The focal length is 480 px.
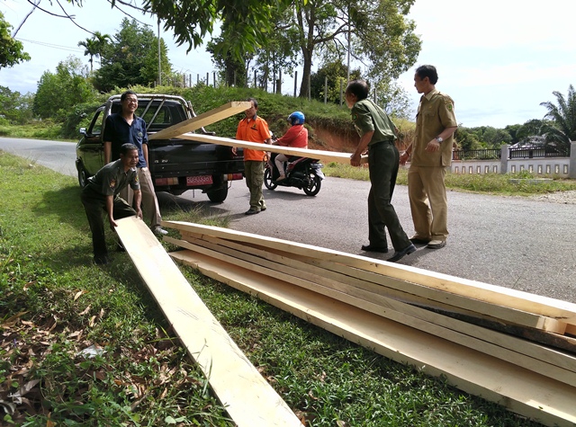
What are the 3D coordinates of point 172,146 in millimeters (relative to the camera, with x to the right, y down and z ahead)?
(-1839, -1059, 7605)

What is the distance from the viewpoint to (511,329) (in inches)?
114

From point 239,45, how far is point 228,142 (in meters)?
2.84

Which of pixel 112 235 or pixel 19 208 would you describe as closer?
pixel 112 235

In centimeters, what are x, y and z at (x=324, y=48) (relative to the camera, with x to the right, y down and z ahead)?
(253, -1148, 3316)

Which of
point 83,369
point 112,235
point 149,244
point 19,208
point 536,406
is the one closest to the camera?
point 536,406

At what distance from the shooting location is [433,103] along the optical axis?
5.11 metres

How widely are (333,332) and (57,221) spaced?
17.6 feet

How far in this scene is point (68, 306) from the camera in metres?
4.17

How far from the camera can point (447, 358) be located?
302 cm

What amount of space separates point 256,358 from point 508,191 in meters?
8.78

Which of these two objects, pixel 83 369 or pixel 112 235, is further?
pixel 112 235

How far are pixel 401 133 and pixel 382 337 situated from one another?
26312 mm

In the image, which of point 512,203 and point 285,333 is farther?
point 512,203

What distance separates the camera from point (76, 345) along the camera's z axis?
11.5 ft

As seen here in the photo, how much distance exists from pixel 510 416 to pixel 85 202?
15.3ft

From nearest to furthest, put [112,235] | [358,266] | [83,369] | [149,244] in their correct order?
[83,369] < [358,266] < [149,244] < [112,235]

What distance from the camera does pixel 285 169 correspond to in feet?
32.9

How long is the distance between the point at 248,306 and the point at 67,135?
140ft

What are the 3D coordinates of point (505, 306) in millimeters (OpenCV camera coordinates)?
(1319, 568, 2902)

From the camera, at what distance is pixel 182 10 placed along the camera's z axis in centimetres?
427

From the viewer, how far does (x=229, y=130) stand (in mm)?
24516

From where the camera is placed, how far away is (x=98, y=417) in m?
2.53
